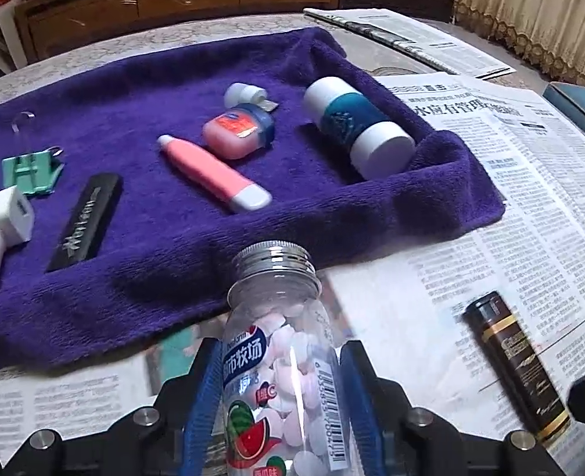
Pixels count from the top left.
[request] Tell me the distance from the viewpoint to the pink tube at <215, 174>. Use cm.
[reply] 18.3cm.
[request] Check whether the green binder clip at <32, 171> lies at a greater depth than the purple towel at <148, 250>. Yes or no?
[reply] Yes.
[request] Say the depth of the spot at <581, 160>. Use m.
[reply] I'd estimate 0.281m.
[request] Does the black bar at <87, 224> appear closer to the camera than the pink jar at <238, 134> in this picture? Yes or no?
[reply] Yes.
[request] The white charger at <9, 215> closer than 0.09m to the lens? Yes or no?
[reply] No.
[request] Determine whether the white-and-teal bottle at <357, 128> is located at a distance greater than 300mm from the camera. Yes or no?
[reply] No.
